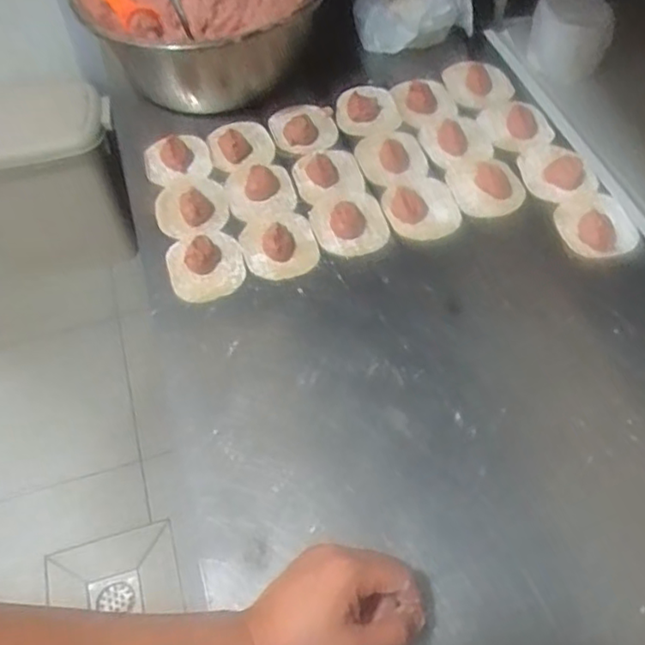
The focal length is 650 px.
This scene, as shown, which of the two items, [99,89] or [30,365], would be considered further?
[30,365]

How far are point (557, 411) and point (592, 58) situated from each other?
457 millimetres

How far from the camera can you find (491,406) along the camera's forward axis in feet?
1.79

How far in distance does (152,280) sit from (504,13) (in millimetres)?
563

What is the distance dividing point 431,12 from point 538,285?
0.36 meters

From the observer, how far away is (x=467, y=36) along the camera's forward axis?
2.627 ft

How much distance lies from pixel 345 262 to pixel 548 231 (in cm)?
20.1

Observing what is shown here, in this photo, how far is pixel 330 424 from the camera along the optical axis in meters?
0.55

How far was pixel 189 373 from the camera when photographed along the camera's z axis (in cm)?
58.1

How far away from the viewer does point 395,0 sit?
33.06 inches

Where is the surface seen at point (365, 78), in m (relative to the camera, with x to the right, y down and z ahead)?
(0.053, -0.299, 0.801)

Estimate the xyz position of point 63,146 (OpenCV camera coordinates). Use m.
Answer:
(-0.573, -0.391, 1.448)

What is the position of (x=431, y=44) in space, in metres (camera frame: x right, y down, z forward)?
(0.134, -0.344, 0.807)

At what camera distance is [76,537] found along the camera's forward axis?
135.9 centimetres

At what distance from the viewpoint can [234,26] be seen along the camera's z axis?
2.276ft

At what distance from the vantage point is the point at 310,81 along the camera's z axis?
0.76m

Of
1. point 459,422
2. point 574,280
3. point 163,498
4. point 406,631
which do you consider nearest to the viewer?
point 406,631

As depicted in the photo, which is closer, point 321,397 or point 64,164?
point 321,397

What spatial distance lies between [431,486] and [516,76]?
50.3 cm

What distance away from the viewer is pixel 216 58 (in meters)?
0.67

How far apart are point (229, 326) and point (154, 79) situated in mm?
312

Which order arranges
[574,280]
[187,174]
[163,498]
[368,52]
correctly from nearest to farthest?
[574,280] < [187,174] < [368,52] < [163,498]

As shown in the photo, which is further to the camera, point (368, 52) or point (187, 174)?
point (368, 52)
